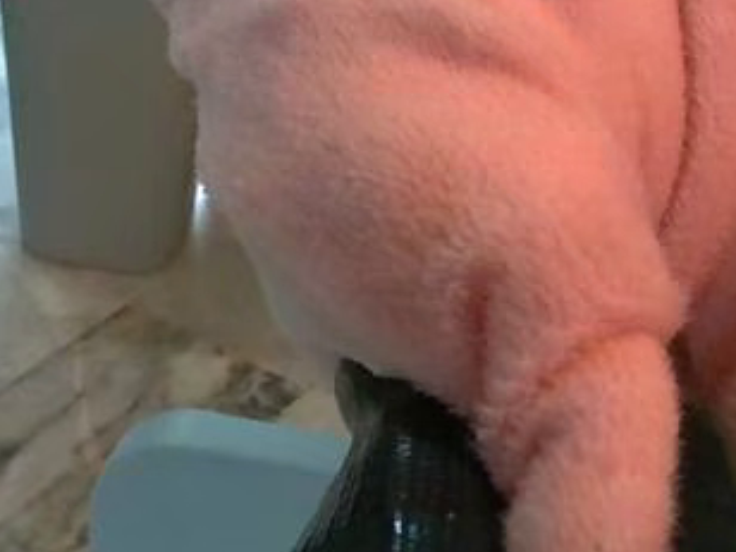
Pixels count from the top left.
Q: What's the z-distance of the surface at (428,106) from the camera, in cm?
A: 7.2 centimeters
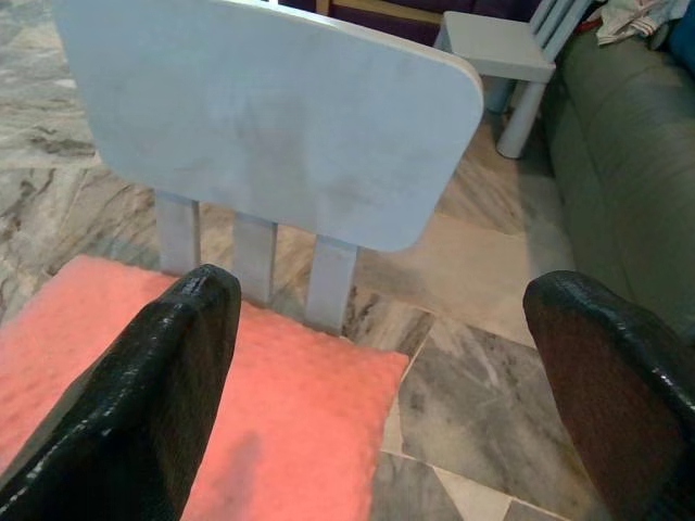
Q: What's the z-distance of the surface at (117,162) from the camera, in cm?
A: 42.9 centimeters
